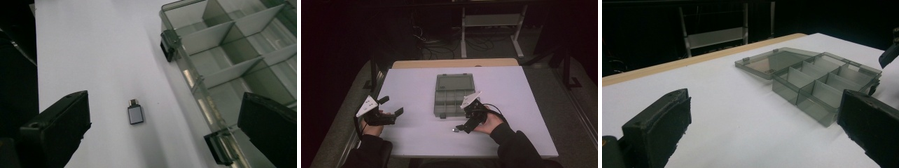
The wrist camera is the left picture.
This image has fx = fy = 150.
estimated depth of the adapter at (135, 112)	16.3 cm.
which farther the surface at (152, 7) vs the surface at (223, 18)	The surface at (152, 7).
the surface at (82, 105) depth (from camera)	8.0 cm.
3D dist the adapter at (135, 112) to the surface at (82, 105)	8.7 cm.
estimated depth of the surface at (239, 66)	14.3 cm.
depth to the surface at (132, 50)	20.3 cm.
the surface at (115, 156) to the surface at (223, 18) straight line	19.2 cm.
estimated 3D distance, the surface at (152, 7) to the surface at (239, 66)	15.9 cm.
